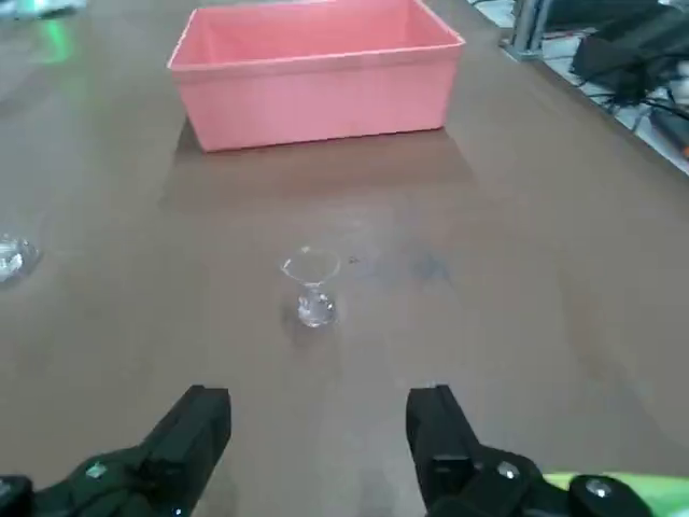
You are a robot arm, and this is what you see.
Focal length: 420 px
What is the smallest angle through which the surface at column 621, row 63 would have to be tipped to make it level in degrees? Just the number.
89

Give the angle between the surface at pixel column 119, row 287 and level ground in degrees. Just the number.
0

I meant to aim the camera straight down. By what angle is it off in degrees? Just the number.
46

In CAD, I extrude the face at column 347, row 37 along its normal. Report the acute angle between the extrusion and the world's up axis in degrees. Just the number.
88

